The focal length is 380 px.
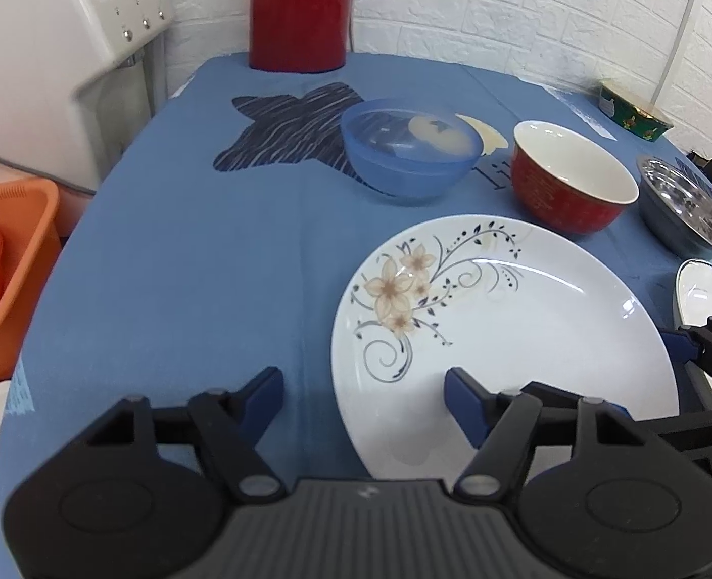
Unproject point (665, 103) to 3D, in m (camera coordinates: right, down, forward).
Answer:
(0.710, -0.431, 0.568)

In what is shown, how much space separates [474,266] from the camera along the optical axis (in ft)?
0.686

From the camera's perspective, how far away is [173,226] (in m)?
0.227

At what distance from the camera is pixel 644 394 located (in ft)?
0.501

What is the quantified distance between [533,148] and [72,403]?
35.5cm

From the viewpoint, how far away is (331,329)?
190 millimetres

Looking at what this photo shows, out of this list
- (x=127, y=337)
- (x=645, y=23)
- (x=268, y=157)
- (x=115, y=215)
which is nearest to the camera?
(x=127, y=337)

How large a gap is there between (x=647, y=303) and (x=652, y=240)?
10.2 centimetres

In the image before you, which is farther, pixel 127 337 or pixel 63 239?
pixel 63 239

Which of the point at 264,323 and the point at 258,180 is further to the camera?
the point at 258,180

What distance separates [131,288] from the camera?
0.192m

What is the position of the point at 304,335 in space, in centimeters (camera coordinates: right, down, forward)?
(-2.5, 2.3, 18.6)

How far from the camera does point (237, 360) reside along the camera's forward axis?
0.568 ft

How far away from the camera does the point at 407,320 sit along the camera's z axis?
0.185 m

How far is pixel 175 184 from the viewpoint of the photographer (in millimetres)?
256

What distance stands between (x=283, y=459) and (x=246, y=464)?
0.288ft

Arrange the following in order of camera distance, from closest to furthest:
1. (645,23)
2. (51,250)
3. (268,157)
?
(268,157) → (51,250) → (645,23)

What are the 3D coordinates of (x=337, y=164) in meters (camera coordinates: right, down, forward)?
(-0.015, -0.099, 0.286)

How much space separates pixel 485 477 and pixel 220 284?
17.5 centimetres

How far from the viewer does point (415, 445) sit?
145 mm

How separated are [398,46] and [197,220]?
19.15 inches

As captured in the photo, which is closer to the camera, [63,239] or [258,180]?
[258,180]

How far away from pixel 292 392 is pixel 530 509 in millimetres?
130
